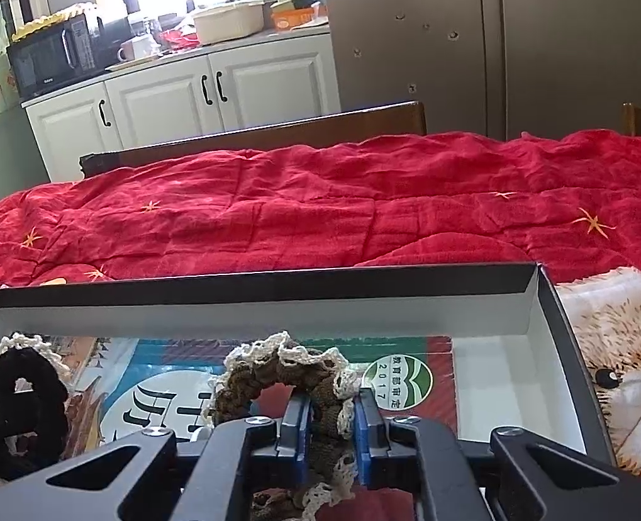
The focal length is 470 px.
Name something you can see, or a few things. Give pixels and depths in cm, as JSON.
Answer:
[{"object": "quilted red bear-print cloth", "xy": [399, 204], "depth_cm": 32.9}, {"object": "box", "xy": [235, 292], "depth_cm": 21.8}, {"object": "brown scrunchie", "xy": [285, 374], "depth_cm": 13.8}]

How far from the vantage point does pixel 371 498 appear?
14.2 centimetres

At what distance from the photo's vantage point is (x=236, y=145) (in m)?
0.58

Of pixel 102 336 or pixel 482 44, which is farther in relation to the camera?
pixel 482 44

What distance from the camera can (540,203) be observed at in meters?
0.30

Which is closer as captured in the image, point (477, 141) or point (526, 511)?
point (526, 511)

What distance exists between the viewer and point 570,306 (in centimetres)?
21.2

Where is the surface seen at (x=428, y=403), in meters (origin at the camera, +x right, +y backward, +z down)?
(0.043, -0.176, 0.056)

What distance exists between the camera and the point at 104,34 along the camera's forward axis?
1589 millimetres

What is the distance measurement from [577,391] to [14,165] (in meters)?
2.27

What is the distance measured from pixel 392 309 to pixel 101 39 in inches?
74.03

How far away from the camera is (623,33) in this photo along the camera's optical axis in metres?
0.97

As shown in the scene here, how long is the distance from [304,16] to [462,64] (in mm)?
708

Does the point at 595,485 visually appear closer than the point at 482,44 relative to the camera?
Yes

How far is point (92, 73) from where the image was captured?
158.0 cm

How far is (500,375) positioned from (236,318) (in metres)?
0.12

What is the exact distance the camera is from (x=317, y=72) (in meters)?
1.51

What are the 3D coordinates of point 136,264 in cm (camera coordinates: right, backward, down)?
(-13.3, -32.1, 0.2)
